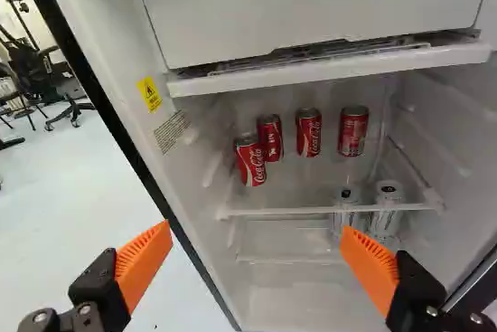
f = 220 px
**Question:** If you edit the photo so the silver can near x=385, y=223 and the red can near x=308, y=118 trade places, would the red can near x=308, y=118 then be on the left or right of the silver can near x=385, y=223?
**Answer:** right

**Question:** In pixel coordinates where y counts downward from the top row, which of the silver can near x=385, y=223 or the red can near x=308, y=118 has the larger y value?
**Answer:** the silver can

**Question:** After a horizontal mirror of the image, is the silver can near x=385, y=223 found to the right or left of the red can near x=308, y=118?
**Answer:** left

